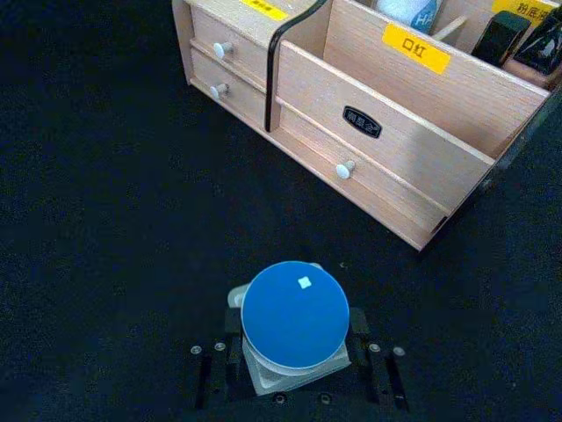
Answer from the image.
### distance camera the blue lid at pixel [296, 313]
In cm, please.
15.0 cm.

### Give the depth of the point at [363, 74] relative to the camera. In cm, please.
27.6 cm.

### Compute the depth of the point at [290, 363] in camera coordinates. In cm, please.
14.1 cm.

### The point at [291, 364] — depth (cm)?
14.1 cm.

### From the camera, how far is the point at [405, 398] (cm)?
11.6 cm.

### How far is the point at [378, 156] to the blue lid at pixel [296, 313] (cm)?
13.7 cm.

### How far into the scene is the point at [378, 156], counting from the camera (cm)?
24.1 cm.

